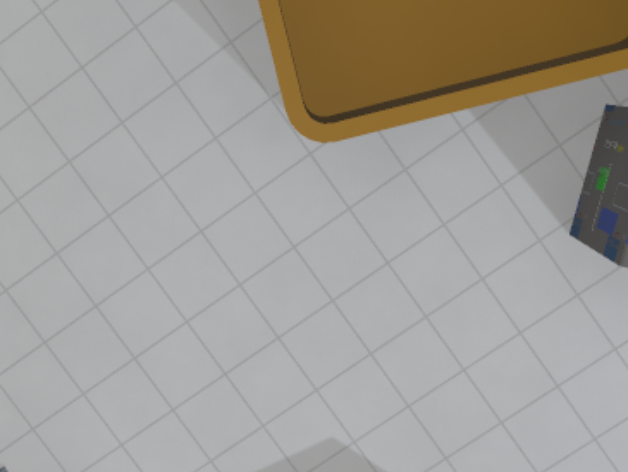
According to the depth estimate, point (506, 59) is 481 mm from the camera.
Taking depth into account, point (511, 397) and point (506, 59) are 154 mm apart.
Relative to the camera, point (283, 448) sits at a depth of 511 mm.
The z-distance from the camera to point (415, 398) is 508 mm.
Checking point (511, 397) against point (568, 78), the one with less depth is point (568, 78).
